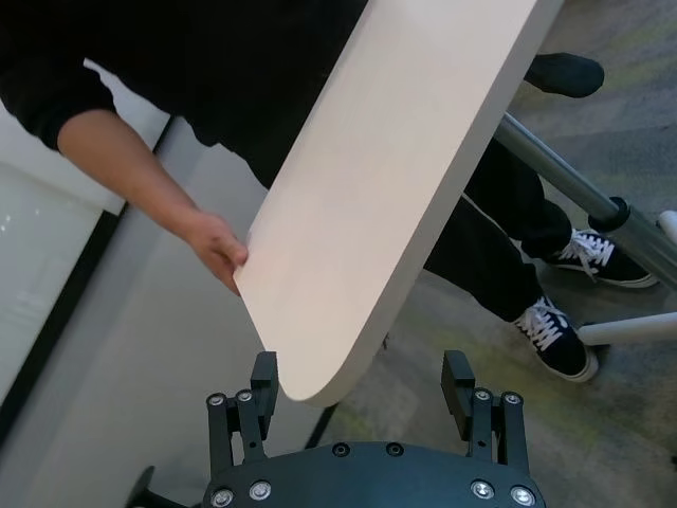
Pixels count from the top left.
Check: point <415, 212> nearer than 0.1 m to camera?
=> No.
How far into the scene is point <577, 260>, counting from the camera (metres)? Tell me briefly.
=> Point <577, 260> lies at roughly 0.929 m from the camera.
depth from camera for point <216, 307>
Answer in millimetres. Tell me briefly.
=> Point <216, 307> is at a depth of 1419 mm.
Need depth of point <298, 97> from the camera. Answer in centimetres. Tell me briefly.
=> Point <298, 97> lies at roughly 62.3 cm from the camera.
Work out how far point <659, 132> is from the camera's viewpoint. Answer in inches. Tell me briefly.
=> Seen from the camera, point <659, 132> lies at a depth of 38.4 in.
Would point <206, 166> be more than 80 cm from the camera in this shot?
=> Yes.
